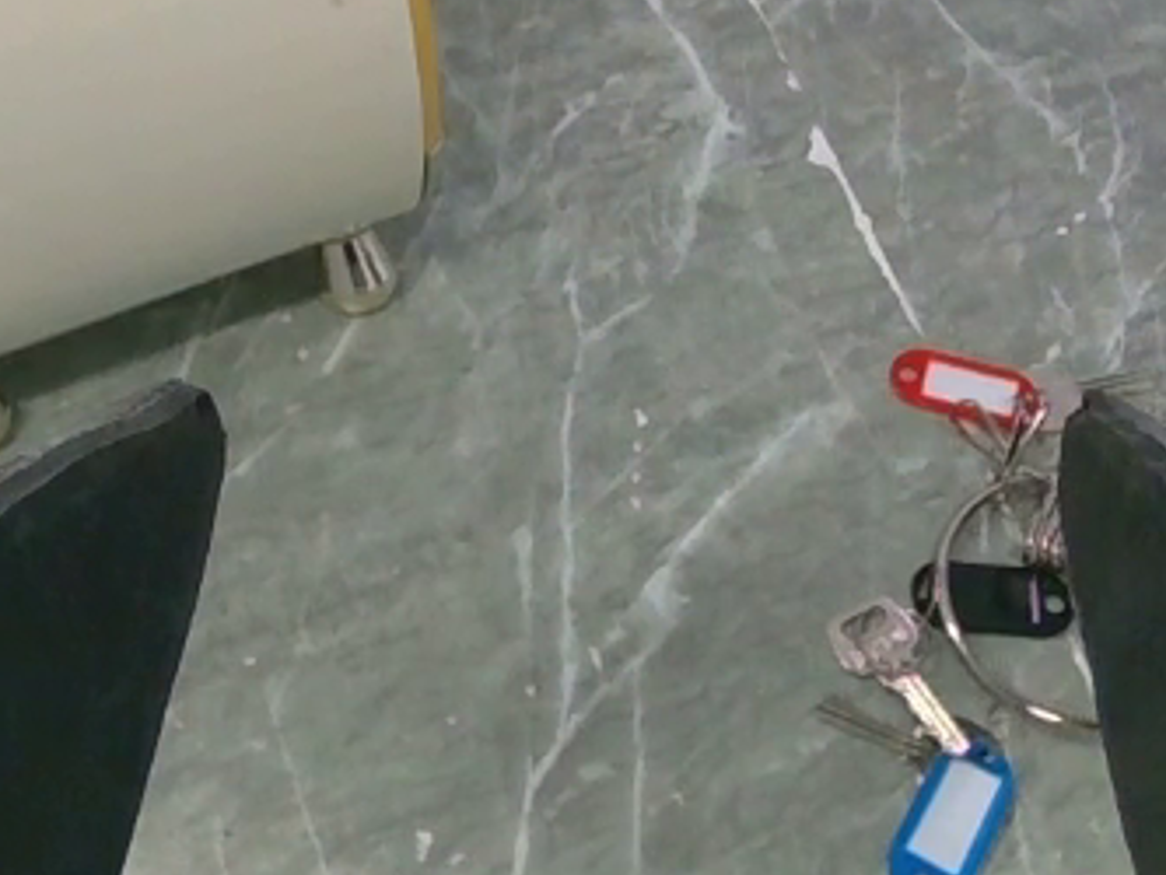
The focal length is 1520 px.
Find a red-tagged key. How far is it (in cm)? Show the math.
Pixel: (950, 383)
Edge pixels: (890, 370), (1033, 406)
Apparent size = √((1033 − 890)² + (406 − 370)²) = 147 px
Real size ≈ 4.8 cm
Distance from the camera = focal length × real size ÷ apparent size = 1520 × 4.8 ÷ 147 = 49.6 cm
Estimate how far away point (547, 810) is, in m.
0.400
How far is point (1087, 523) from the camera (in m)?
0.136
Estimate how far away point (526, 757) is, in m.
0.409
